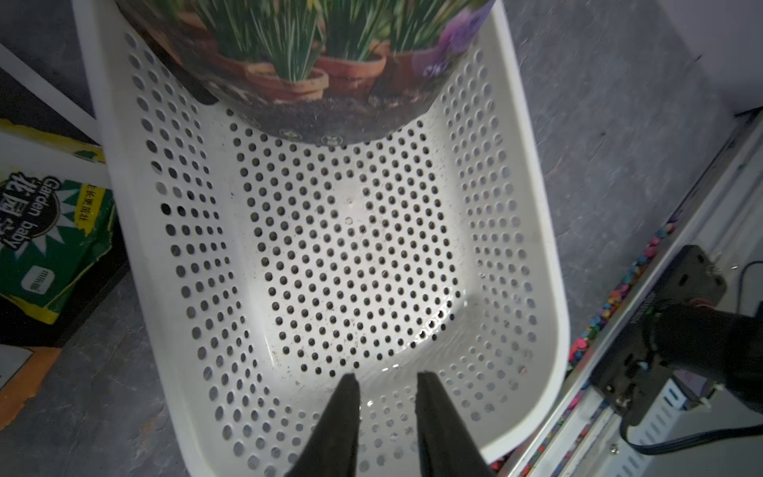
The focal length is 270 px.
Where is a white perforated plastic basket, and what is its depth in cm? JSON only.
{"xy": [372, 260], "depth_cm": 24.0}
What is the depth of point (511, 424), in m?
0.174
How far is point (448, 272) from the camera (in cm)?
25.3
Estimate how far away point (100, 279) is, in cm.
20.0
